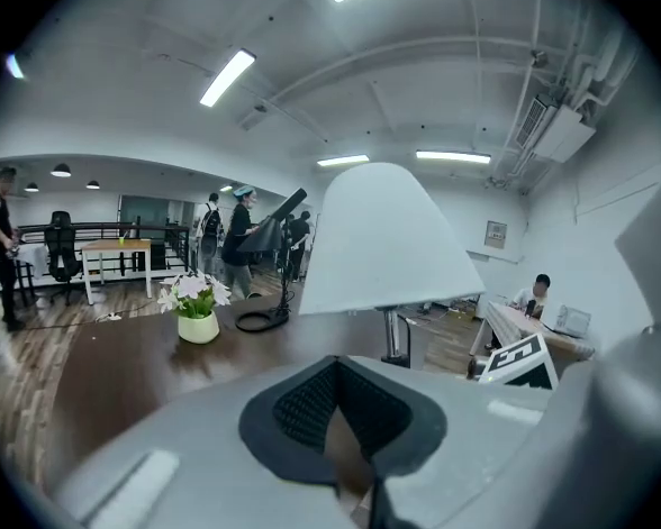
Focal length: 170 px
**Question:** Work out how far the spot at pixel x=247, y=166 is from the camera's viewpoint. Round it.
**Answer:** About 3.4 m

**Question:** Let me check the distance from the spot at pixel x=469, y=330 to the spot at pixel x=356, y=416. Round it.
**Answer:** About 3.5 m

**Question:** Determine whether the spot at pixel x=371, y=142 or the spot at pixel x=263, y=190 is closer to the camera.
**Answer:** The spot at pixel x=371, y=142

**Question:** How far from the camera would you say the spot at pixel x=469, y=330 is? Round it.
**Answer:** About 2.3 m

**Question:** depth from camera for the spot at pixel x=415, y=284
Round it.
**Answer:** About 0.1 m

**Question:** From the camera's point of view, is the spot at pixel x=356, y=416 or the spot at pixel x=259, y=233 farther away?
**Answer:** The spot at pixel x=259, y=233

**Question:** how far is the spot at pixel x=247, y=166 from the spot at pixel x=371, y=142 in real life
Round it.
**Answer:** About 2.7 m

